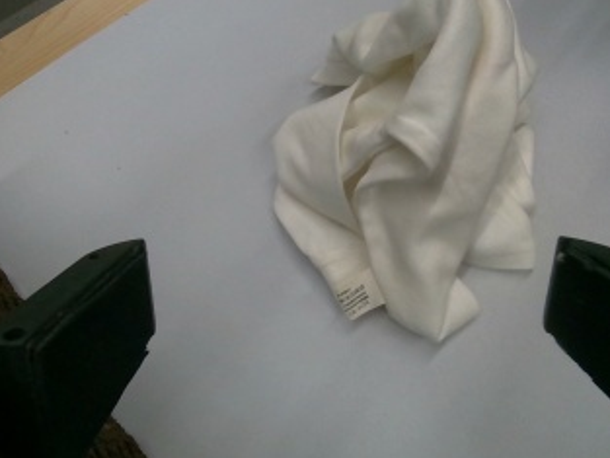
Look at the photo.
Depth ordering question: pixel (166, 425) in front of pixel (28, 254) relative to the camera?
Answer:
Yes.
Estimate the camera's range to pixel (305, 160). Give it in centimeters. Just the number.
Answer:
25.8
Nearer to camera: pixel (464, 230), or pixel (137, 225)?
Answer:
pixel (464, 230)
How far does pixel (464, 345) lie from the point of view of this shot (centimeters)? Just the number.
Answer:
24.0
